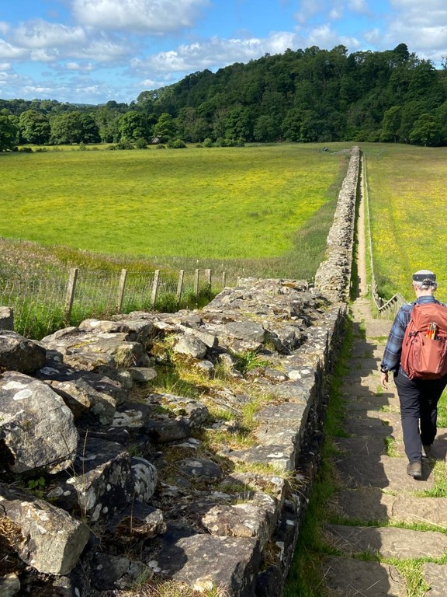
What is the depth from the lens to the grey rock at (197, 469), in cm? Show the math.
Edge pixels: (178, 465), (222, 471)
Physical size across the line of sight: about 31.7 cm
Size in the image = sqrt((222 - 178)^2 + (471 - 465)^2) = 44 px
Focal length: about 550 px
Distance = focal length * physical size / size in the image = 550 * 31.7 / 44 = 396.2 cm
